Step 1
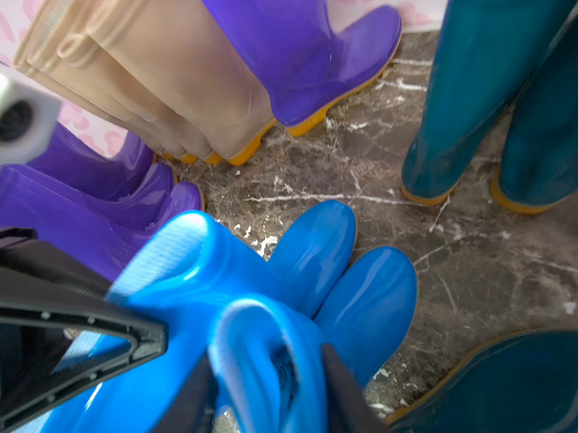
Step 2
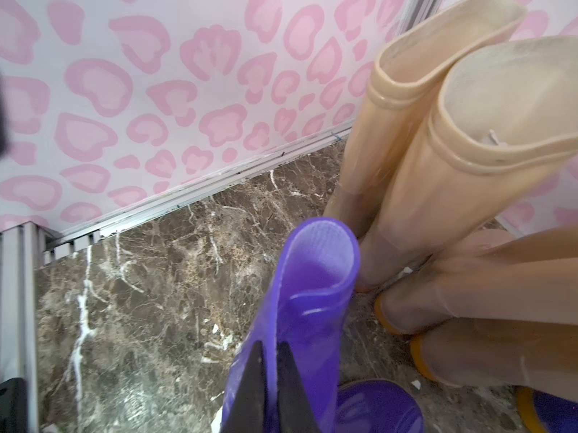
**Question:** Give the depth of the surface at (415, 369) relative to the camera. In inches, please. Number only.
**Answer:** 12.9

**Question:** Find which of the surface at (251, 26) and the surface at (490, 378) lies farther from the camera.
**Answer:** surface at (251, 26)

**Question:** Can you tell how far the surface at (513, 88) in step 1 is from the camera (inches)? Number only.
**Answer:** 6.1

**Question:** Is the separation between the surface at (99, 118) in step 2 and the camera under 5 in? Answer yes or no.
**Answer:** No.

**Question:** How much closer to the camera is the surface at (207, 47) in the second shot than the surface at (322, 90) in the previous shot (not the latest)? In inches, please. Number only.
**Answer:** 2.2

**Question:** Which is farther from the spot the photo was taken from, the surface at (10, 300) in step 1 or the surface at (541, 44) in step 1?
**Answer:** surface at (541, 44) in step 1

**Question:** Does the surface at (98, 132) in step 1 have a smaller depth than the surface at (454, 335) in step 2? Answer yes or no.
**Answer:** No.

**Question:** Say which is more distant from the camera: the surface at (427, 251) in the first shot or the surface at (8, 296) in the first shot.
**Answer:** surface at (427, 251) in the first shot

